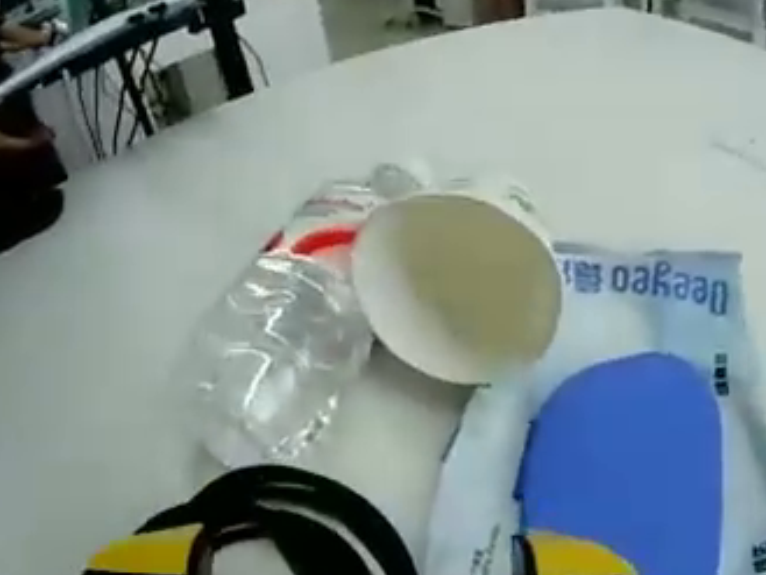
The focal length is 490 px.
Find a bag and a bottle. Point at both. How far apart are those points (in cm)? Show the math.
Bag: at (667, 301), depth ≈ 18.2 cm
Bottle: at (278, 348), depth ≈ 16.9 cm
Difference across the image ≈ 16.2 cm
Depth difference = 18.2 − 16.9 = 1.3 cm
Total distance = √(difference across the image² + depth difference²) = √(16.2² + 1.3²) = 16.3 cm
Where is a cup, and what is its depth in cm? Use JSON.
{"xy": [455, 264], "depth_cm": 16.0}
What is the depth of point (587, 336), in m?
0.184
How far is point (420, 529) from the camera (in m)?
0.152
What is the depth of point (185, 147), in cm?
44.6
